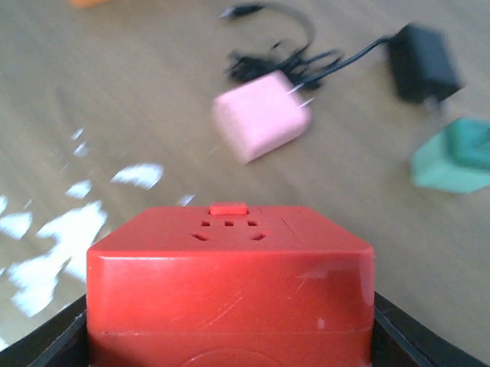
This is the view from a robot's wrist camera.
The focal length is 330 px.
**Question:** Is the x-value of the pink plug larger than that of the black adapter seen at <424, 72> in the image?
**Answer:** No

**Question:** If the black adapter seen at <424, 72> were perfectly sharp in this shot, would any blur on the red cube socket adapter seen at <226, 293> come from it being behind the focus or in front of the focus?
**Answer:** In front of the focus

**Question:** If a horizontal line sweeps up the photo from its bottom edge, which would it touch first, the pink plug or the red cube socket adapter seen at <226, 293>?
**Answer:** The red cube socket adapter

**Question:** Which direction, left or right, do you sweep the black adapter seen at <424, 72> to get it closer to the gripper, as the camera sees it?
**Answer:** Left

**Question:** Suppose a depth sensor's output is colored so far things are bright and near things are dark. Which of the black adapter seen at <424, 72> or the red cube socket adapter seen at <226, 293> shows up brighter?
**Answer:** The black adapter

